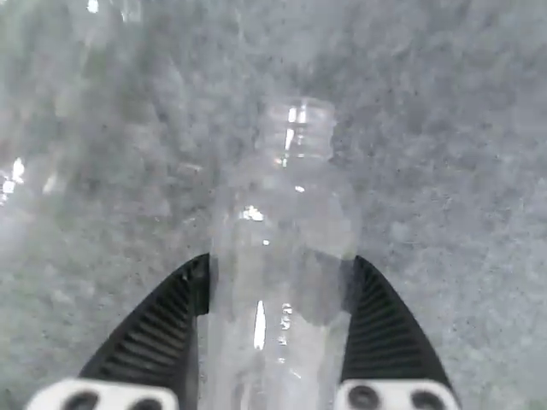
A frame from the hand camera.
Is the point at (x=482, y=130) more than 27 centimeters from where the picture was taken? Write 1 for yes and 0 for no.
0

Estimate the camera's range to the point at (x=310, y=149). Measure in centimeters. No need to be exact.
14 centimeters

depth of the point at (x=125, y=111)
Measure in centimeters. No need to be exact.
14 centimeters

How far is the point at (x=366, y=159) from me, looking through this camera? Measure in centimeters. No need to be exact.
15 centimeters

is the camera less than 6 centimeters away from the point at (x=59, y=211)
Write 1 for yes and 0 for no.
0

